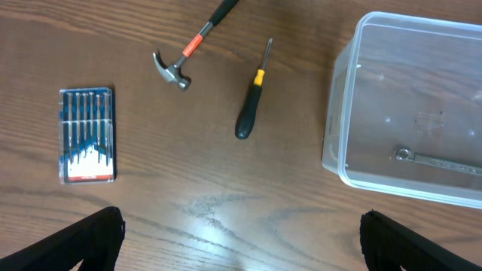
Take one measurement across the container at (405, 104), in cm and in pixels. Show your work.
True size ~ 18.2 cm
Edges: (399, 194), (423, 18)
Size in the image = sqrt((423 - 399)**2 + (194 - 18)**2) = 178 px
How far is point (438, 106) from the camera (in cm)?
34.3
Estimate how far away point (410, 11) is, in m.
0.352
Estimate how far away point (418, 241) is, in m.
0.068
